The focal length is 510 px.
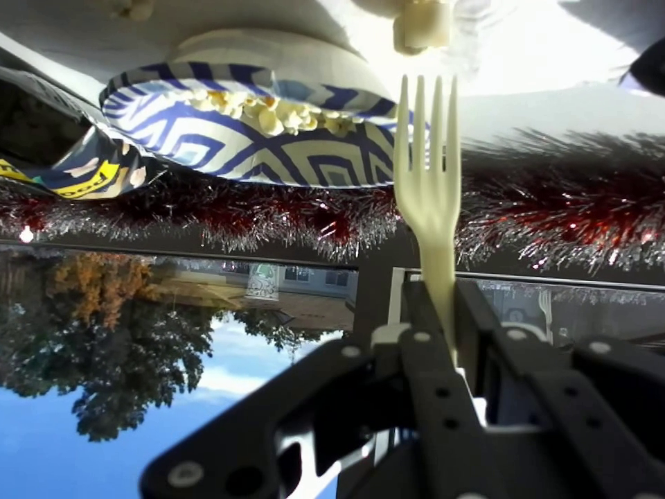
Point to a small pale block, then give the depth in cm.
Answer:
(427,27), 16.8 cm

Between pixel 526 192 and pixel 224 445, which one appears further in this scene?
pixel 526 192

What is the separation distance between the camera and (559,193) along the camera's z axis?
1.147ft

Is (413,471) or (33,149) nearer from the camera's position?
(413,471)

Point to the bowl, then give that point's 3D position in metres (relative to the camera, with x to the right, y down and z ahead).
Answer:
(292, 59), at (-0.014, -0.066, 0.177)

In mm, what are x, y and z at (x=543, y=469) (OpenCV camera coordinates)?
(36, 37, 85)

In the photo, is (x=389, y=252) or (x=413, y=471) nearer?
(x=413, y=471)

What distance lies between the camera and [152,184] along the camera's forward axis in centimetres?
51.9

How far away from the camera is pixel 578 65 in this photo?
200 millimetres

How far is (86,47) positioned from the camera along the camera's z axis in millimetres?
239

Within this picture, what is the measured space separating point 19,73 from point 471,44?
0.205 meters

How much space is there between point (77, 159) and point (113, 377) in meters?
1.634

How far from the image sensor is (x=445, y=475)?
0.241 ft

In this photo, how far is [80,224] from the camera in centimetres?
63.9

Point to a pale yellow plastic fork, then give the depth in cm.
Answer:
(432,188), 16.6 cm

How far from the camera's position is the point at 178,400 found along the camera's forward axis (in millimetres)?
1694

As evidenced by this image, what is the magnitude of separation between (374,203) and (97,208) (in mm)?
362

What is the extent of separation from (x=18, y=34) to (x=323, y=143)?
146mm

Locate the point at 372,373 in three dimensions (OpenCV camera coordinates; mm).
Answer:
(9, 29, 119)

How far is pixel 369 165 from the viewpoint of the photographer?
0.882 feet
